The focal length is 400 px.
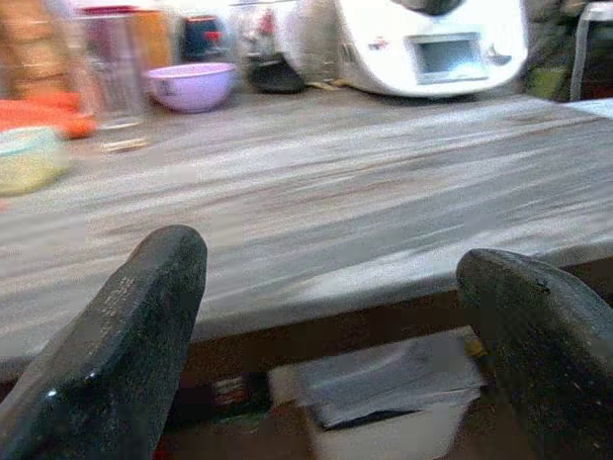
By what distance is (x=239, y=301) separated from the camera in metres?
0.221

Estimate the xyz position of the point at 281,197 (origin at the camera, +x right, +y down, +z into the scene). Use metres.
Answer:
(-0.020, -0.027, 0.333)

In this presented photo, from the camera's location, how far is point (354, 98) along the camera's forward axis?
655 mm

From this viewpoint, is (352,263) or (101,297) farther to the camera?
(352,263)

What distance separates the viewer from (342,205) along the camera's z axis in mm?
314

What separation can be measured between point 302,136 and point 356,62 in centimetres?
20.8

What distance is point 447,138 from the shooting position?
445mm

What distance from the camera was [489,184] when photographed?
0.333 m

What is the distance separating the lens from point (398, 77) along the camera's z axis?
0.572 metres

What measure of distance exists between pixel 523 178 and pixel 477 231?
0.111 metres

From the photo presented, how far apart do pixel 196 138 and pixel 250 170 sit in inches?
5.81

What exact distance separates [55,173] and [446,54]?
52.9cm

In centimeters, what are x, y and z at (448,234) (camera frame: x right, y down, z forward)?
(9.4, 0.3, 26.7)

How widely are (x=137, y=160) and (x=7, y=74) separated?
1.226 ft

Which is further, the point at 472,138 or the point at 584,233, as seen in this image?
the point at 472,138

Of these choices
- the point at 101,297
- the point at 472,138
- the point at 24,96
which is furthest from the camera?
the point at 24,96

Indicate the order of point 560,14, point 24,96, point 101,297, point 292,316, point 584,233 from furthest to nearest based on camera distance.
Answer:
point 560,14, point 24,96, point 584,233, point 292,316, point 101,297

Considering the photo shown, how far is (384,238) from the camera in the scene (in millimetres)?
267

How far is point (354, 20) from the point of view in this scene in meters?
0.586

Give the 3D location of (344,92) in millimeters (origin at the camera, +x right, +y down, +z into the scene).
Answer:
(66, -238, 697)

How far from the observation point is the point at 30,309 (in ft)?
0.735

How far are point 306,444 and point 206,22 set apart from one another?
85.5 cm

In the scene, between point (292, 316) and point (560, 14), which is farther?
point (560, 14)
